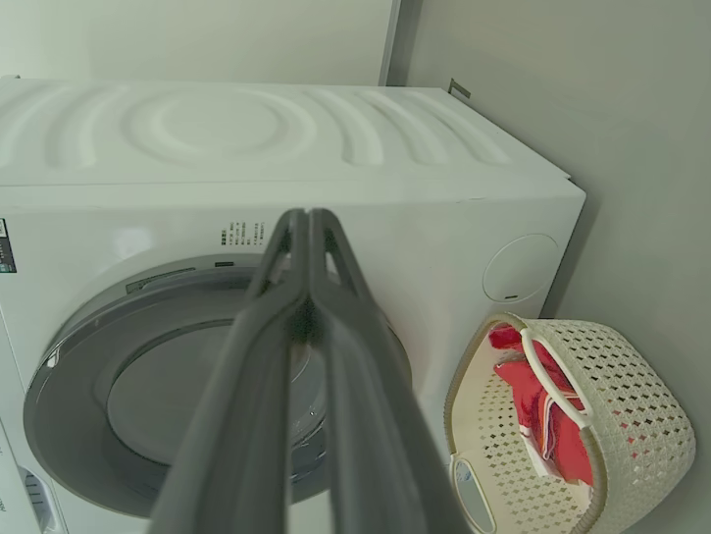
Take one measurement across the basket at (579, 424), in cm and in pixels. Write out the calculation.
Physical span ≈ 27.6 cm
Edge pixels: (445, 424), (689, 424)
Span in the image = 689 − 445 = 244 px
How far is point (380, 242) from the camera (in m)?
0.530
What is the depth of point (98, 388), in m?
0.558
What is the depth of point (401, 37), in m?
1.130
